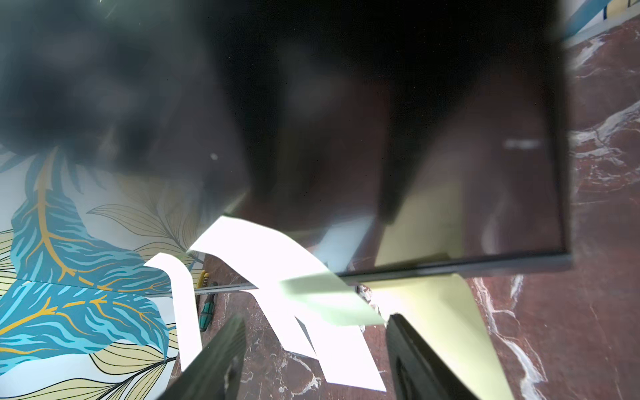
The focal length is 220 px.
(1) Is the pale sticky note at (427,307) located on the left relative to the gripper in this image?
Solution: nope
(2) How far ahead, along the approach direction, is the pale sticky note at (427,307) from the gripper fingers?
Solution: 1.3 centimeters
